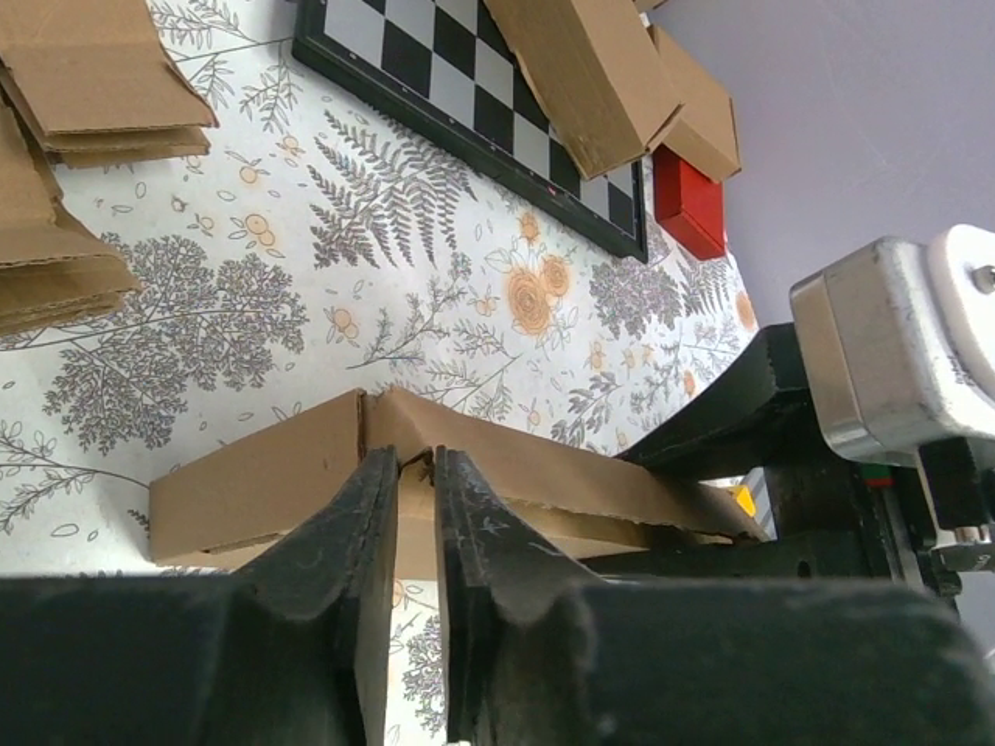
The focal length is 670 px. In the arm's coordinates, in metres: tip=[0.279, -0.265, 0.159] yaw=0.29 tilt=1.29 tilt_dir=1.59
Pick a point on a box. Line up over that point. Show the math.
Box: at (229, 504)
Going straight down, the gripper lands at: (282, 492)
Offset right in the image ≈ -0.003 m
Offset up in the image ≈ -0.001 m
Image right, in the arm's axes = (cos(yaw), sin(yaw)) = (cos(0.29), sin(0.29)) = (0.958, 0.286)
Image up, in the arm's axes = (-sin(yaw), cos(yaw)) = (-0.286, 0.958)
Move = offset right * image right + offset up * image up = -0.003 * (0.958, 0.286) + (-0.001) * (-0.286, 0.958) = (-0.003, -0.002) m
Target = tip + move = (0.279, -0.265) + (-0.003, -0.002) = (0.276, -0.267) m
Distance to move = sqrt((-0.003)^2 + (-0.002)^2) = 0.004 m
Lined up to begin with (within 0.02 m)? 0.004 < 0.02, so yes
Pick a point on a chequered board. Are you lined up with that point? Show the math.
Chequered board: at (412, 53)
Going straight down, the gripper lands at: (282, 492)
Offset right in the image ≈ 0.096 m
Offset up in the image ≈ 0.262 m
Image right, in the arm's axes = (cos(yaw), sin(yaw)) = (cos(0.29), sin(0.29)) = (0.958, 0.286)
Image up, in the arm's axes = (-sin(yaw), cos(yaw)) = (-0.286, 0.958)
Move = offset right * image right + offset up * image up = 0.096 * (0.958, 0.286) + 0.262 * (-0.286, 0.958) = (0.017, 0.278) m
Target = tip + move = (0.279, -0.265) + (0.017, 0.278) = (0.296, 0.013) m
Distance to move = sqrt(0.017^2 + 0.278^2) = 0.279 m
Lined up (within 0.02 m)? 0.279 >= 0.02, so no
